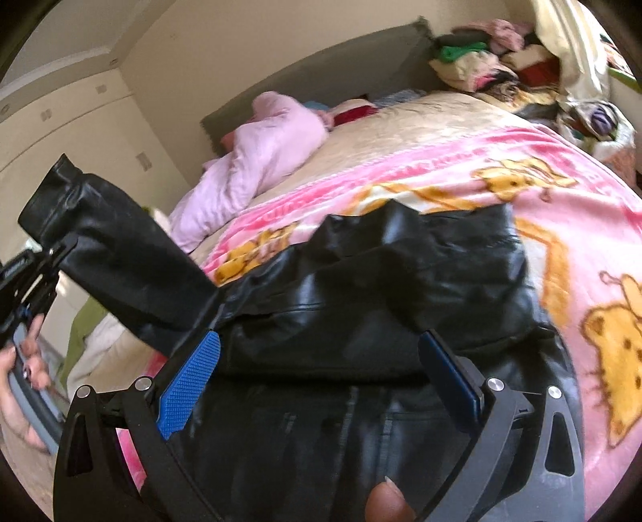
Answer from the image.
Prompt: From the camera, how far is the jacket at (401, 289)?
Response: 10.0 in.

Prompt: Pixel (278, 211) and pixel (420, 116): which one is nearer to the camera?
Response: Pixel (278, 211).

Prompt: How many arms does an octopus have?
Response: An octopus has eight arms.

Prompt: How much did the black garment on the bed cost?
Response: The photo doesn't show what the black garment cost, so I can't tell.

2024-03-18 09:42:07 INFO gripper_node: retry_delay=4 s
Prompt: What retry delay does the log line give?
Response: The log line gives a retry delay of 4 s.

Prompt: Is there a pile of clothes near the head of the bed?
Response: Yes, there is.

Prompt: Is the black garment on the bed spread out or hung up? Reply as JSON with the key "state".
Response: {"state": "spread out"}

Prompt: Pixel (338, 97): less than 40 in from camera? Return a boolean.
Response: False

